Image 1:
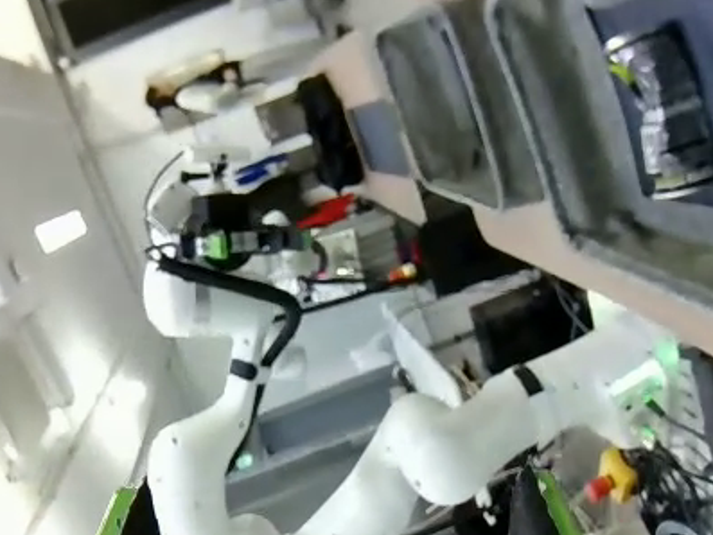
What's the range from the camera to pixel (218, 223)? Approx. 2.4 feet.
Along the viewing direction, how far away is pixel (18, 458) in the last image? Approx. 8.4 feet.
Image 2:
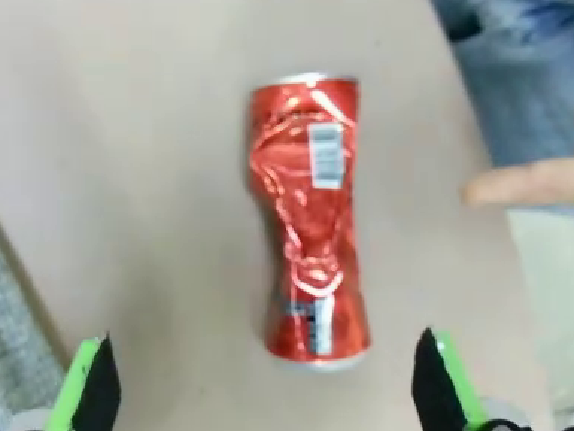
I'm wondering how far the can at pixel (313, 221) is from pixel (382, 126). Approx. 0.3 feet.
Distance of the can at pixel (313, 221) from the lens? Approx. 0.7 feet.
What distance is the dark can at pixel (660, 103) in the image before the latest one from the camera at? Approx. 1.3 feet.
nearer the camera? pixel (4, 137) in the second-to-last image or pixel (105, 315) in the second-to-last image Pixel (4, 137) in the second-to-last image.
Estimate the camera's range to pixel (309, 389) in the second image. Approx. 0.9 feet.
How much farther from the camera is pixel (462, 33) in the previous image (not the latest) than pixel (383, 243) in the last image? 1.0 feet.
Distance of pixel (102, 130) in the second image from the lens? Approx. 0.8 feet.
